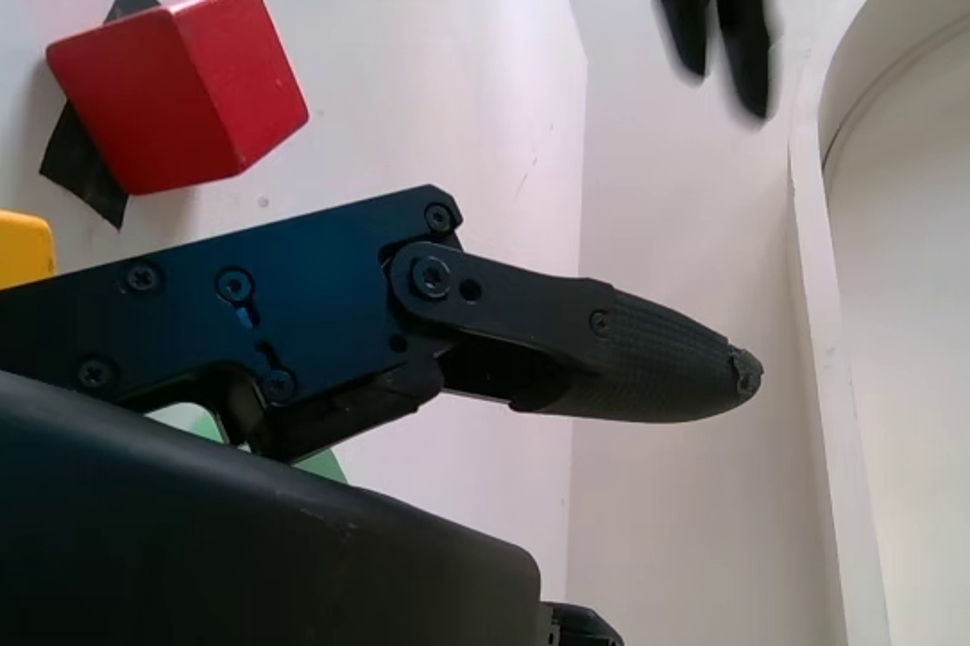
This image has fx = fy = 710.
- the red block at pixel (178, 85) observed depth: 19.5 centimetres
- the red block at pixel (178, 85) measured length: 6.5 centimetres
